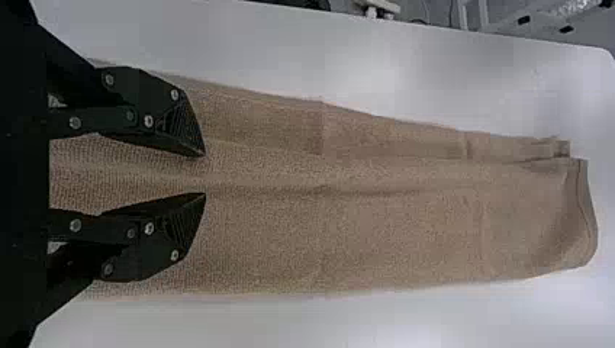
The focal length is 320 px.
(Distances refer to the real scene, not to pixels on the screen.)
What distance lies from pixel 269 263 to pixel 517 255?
303 mm

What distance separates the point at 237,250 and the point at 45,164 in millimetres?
151

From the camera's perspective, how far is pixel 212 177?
23.5 centimetres

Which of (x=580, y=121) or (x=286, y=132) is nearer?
(x=286, y=132)

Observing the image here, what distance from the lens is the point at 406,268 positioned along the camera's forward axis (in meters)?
0.308

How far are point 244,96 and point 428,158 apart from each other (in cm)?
19.2

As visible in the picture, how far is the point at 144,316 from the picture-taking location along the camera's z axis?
8.97 inches

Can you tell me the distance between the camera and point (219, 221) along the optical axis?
236 mm

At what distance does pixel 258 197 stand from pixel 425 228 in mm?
177

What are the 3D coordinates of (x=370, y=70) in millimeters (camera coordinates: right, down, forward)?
(59, -103, 317)

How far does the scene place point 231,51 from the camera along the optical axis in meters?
0.261

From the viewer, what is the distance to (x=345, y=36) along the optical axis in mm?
307

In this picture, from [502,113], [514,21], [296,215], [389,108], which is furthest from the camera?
[514,21]

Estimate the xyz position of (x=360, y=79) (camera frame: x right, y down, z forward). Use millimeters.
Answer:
(48, -93, 312)

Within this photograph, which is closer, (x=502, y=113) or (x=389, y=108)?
(x=389, y=108)

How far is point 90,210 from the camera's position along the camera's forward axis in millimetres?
206

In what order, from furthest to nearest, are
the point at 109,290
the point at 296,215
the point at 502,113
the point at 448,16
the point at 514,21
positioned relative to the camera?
the point at 448,16 → the point at 514,21 → the point at 502,113 → the point at 296,215 → the point at 109,290

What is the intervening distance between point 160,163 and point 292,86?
129 mm

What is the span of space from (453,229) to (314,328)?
0.178 metres

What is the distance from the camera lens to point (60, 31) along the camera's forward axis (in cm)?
21.3

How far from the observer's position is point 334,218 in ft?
0.902

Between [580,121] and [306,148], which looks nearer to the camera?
[306,148]

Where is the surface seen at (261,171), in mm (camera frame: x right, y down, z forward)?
(-39, -1, 246)
